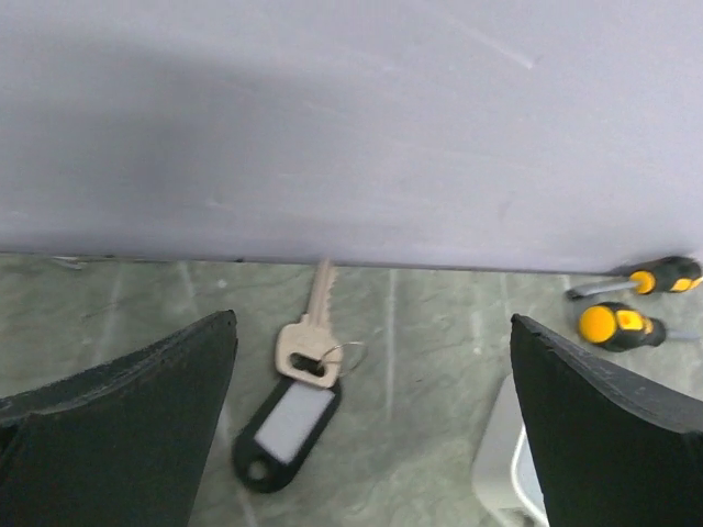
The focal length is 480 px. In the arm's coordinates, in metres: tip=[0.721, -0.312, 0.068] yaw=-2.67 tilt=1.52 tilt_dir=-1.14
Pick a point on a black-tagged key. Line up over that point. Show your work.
Black-tagged key: at (301, 346)
Where the gripper would land: (313, 358)
Gap right in the image ≈ -0.006 m
Gap up in the image ≈ 0.003 m
Image right, in the arm's axes = (cos(yaw), sin(yaw)) = (cos(-2.67), sin(-2.67)) = (-0.891, -0.454)
Image up, in the arm's axes = (-sin(yaw), cos(yaw)) = (0.454, -0.891)
Move = gap right · image right + gap up · image up = -0.006 · (-0.891, -0.454) + 0.003 · (0.454, -0.891) = (0.007, 0.000) m
Goal = tip + move = (0.721, -0.312) + (0.007, 0.000) = (0.728, -0.312) m
Distance to move = √(0.007² + 0.000²) = 0.007 m
Lined up already (within 0.02 m)? 0.007 < 0.02, so yes
